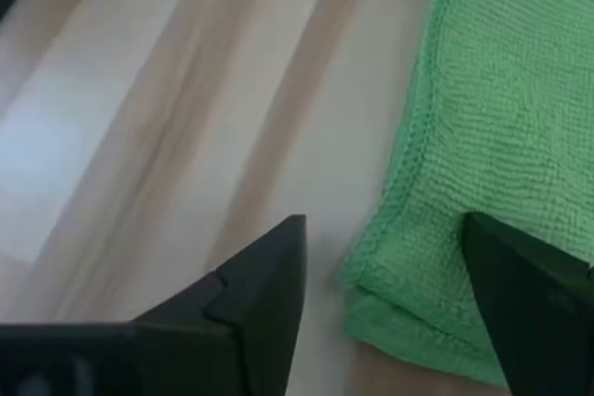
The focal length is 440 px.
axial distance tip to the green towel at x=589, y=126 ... 1.9 cm
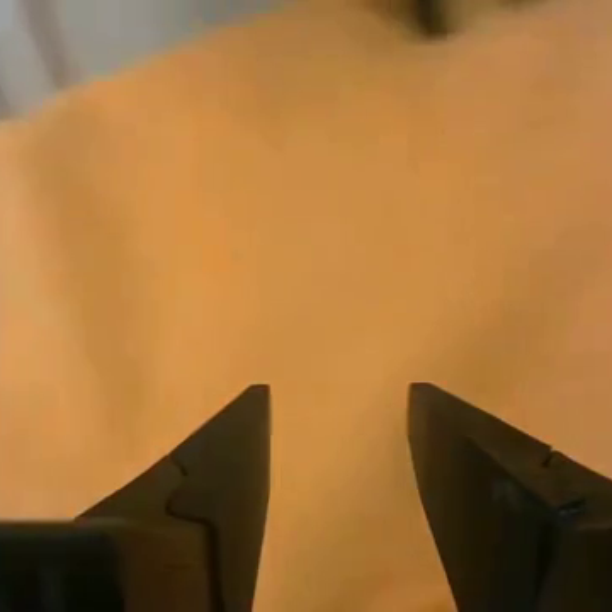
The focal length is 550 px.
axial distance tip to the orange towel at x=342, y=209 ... 6.6 cm
